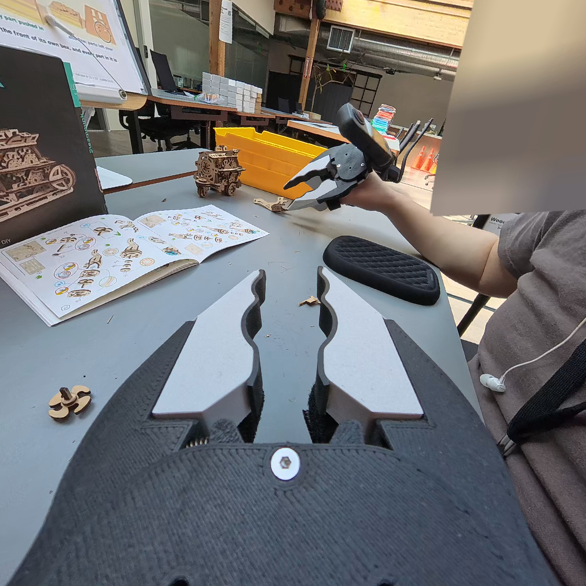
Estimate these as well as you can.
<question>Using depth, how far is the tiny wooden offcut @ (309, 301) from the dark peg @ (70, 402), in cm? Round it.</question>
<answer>22 centimetres</answer>
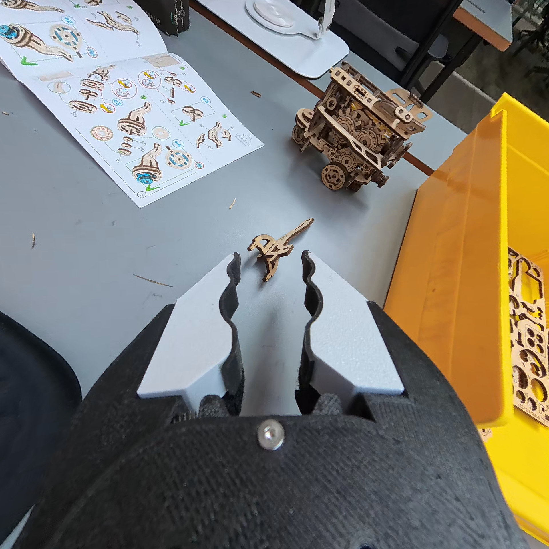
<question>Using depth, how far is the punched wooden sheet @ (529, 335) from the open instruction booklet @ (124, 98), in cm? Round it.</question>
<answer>44 centimetres</answer>
